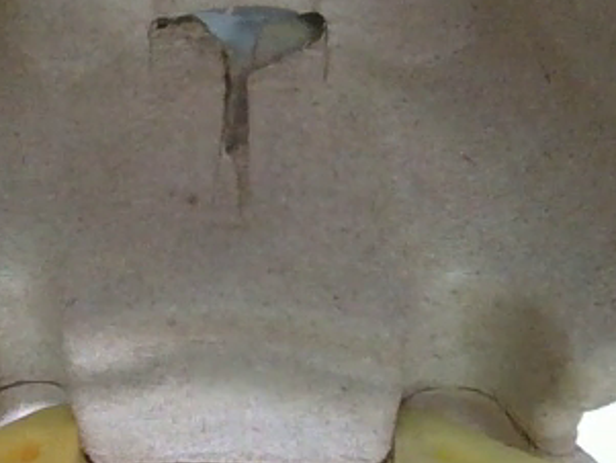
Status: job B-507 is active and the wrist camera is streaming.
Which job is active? The active job is B-507.
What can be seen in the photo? Speckled beige-grey material with a ragged hole, two yellow gripper fingers
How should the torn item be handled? Gently, without pulling at the tear
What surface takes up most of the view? A beige-grey, speckled surface that looks like moulded pulp fills most of the view.
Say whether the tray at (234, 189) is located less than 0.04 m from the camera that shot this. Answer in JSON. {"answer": false}
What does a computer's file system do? It organises how files are stored and found on a drive.
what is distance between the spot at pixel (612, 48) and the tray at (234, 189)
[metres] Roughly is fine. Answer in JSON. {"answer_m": 0.04}
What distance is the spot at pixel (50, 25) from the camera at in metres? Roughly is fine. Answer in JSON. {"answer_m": 0.10}
